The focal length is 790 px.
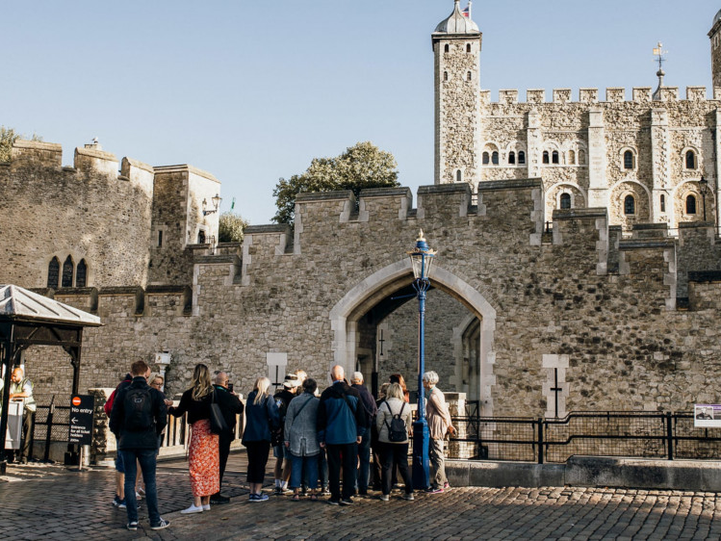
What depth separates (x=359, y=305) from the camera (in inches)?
643

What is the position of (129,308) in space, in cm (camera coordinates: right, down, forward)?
(-521, 86, 1788)

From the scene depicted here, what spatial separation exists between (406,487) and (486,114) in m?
55.9

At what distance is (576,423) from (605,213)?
3.93 metres

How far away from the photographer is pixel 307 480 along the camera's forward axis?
32.7 ft

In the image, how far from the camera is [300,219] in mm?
16896

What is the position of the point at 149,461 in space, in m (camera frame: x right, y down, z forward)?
(-2.11, 1.91, 7.93)

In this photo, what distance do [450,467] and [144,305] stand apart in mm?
9431

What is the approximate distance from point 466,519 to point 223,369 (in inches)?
377

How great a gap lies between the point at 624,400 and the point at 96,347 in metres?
11.4

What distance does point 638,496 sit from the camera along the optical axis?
9.66 metres

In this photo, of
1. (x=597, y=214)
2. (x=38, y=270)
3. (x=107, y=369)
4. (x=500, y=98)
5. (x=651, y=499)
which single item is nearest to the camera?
(x=651, y=499)

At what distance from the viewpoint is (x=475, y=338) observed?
26952 mm

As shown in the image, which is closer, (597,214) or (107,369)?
(597,214)

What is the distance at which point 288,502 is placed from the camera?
9535mm

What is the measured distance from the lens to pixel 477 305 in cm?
1534

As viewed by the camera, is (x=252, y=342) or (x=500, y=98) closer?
(x=252, y=342)

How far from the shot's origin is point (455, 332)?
26815 mm

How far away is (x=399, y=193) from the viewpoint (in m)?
16.1

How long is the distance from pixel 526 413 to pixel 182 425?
6251 millimetres

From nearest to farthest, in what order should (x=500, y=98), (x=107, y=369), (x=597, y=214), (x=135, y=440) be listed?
1. (x=135, y=440)
2. (x=597, y=214)
3. (x=107, y=369)
4. (x=500, y=98)

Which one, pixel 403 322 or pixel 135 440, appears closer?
pixel 135 440

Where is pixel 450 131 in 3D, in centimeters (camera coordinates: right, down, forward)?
(690, -1072, 6106)
